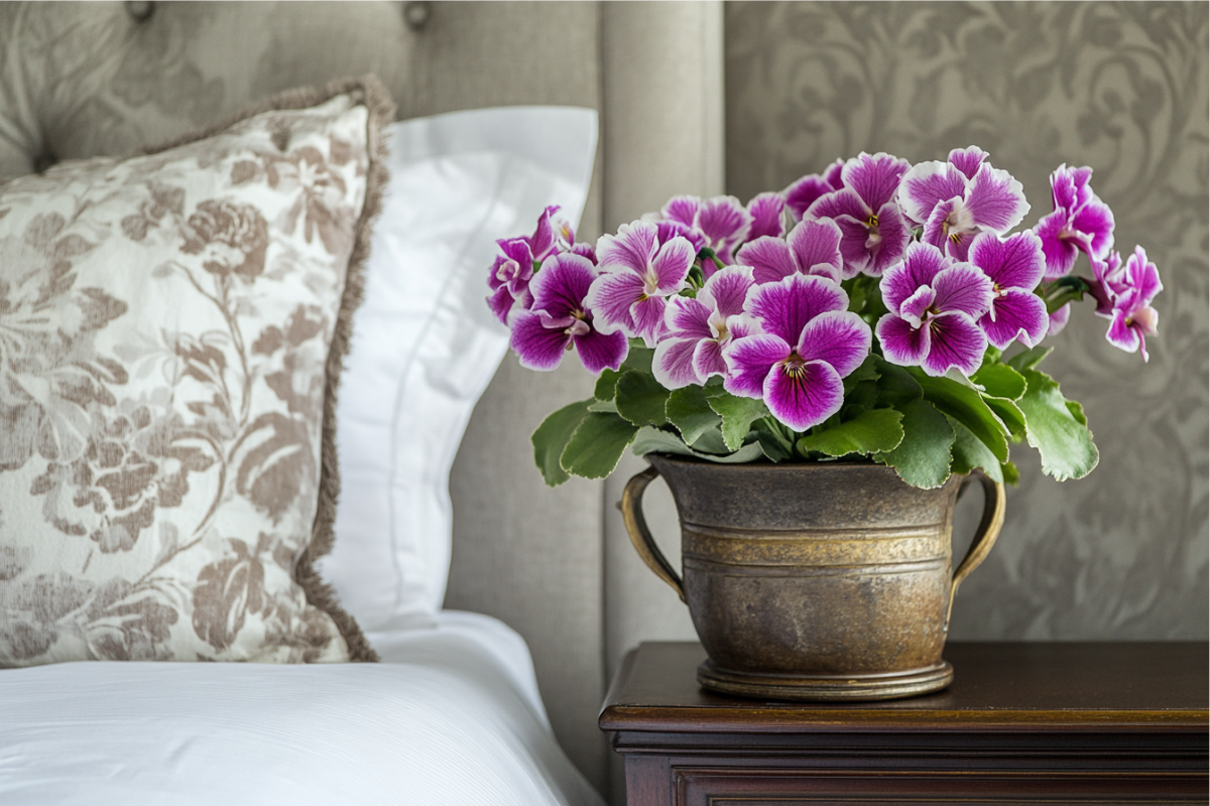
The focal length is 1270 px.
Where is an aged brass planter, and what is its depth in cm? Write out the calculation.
Position in the image: (815, 574)
Edge pixels: (633, 538), (949, 599)
Span in pixels = √((949 - 633)² + (599 - 538)²) = 322 px
Physical span ≈ 21.1 cm
Depth = focal length · physical span / span in pixels = 1270 · 21.1 / 322 = 83.2 cm
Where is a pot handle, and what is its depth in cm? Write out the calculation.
Position in the image: (980, 534)
Edge pixels: (946, 629), (998, 483)
Span in pixels = √((998 - 946)² + (629 - 483)²) = 155 px
Physical span ≈ 10.8 cm
Depth = focal length · physical span / span in pixels = 1270 · 10.8 / 155 = 88.5 cm
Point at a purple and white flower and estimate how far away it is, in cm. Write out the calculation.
Position in the image: (798, 350)
Edge pixels: (775, 417), (821, 277)
Span in pixels = √((821 - 775)² + (417 - 277)²) = 147 px
Physical span ≈ 8.7 cm
Depth = focal length · physical span / span in pixels = 1270 · 8.7 / 147 = 75.2 cm
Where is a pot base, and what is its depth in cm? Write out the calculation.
Position in the image: (825, 684)
Edge pixels: (697, 679), (949, 684)
Span in pixels = √((949 - 697)² + (684 - 679)²) = 252 px
Physical span ≈ 16.7 cm
Depth = focal length · physical span / span in pixels = 1270 · 16.7 / 252 = 84.2 cm
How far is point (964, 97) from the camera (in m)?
1.255
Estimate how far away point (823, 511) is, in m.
0.827
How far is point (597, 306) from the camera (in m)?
0.803
